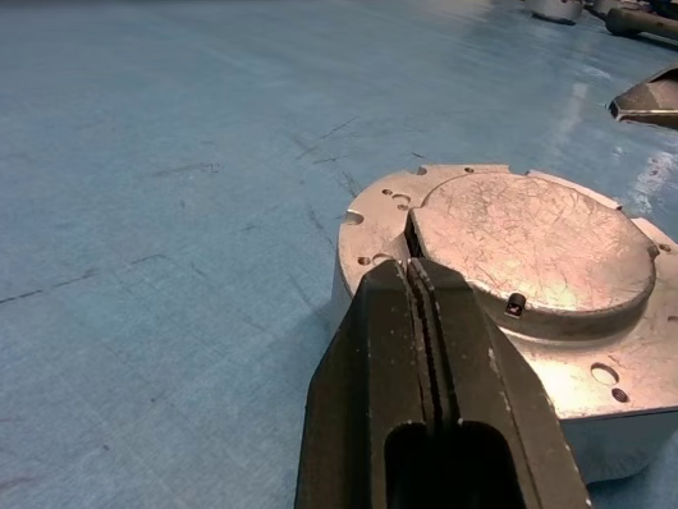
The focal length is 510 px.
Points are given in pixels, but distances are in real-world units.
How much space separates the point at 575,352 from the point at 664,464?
4.8 cm

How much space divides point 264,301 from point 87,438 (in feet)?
0.194

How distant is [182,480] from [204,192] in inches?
4.74

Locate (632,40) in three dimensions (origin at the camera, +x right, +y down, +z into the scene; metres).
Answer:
(0.452, -0.331, 0.729)

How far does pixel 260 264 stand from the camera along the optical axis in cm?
16.7

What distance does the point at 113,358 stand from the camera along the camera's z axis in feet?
0.420

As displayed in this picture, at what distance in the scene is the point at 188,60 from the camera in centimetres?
34.0

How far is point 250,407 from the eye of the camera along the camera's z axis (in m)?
0.122

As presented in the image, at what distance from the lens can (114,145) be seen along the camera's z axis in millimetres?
223

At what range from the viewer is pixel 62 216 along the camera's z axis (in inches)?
6.88

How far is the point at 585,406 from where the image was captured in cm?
9.5

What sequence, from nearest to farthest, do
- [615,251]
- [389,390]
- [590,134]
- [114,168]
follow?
1. [389,390]
2. [615,251]
3. [114,168]
4. [590,134]

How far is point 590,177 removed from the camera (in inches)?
10.66

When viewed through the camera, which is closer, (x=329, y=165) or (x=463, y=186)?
(x=463, y=186)

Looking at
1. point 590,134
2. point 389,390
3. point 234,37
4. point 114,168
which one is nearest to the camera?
point 389,390

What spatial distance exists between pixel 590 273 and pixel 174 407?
103mm

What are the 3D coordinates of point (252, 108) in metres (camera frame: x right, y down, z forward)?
(-0.049, -0.083, 0.282)

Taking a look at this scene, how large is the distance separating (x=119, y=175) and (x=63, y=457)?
125mm

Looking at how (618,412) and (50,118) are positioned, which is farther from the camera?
(50,118)

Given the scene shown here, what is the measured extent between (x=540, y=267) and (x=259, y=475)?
7.9 centimetres

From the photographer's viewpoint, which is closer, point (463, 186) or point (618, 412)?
point (618, 412)

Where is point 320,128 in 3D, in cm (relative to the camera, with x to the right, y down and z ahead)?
(-1.0, -6.9, 27.1)

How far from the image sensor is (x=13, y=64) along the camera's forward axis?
0.293m
